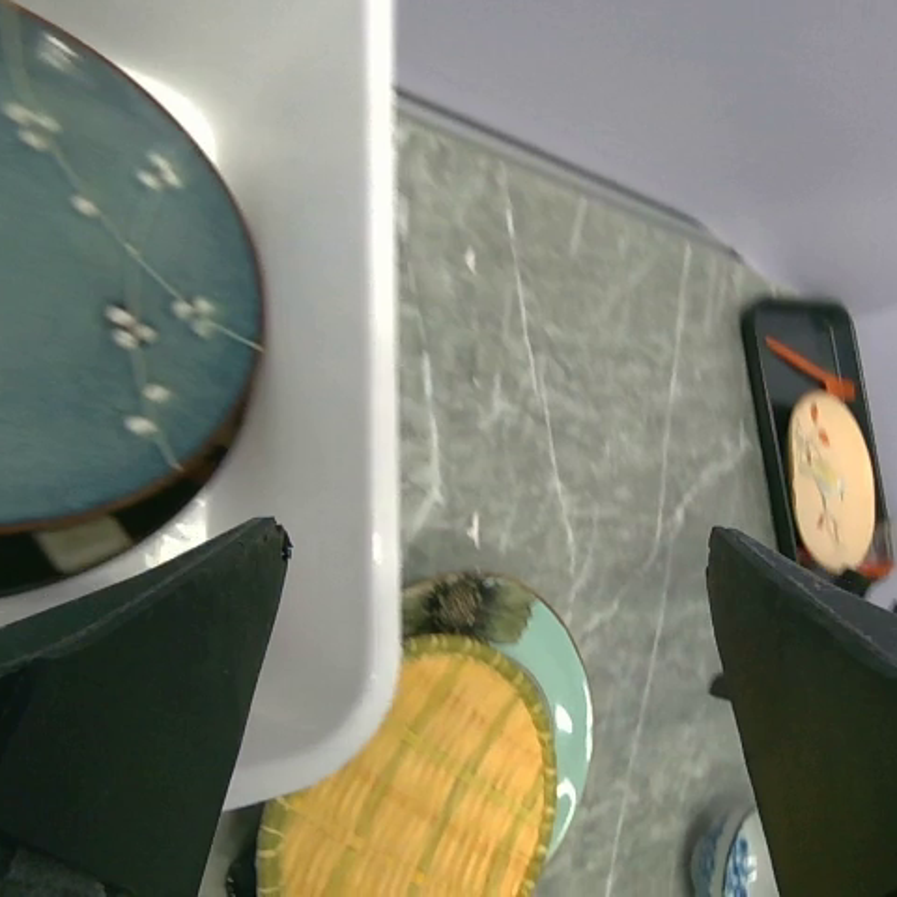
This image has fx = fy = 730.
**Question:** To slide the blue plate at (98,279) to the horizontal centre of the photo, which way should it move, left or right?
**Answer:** Right

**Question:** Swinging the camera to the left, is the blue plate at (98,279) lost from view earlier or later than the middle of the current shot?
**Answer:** Later

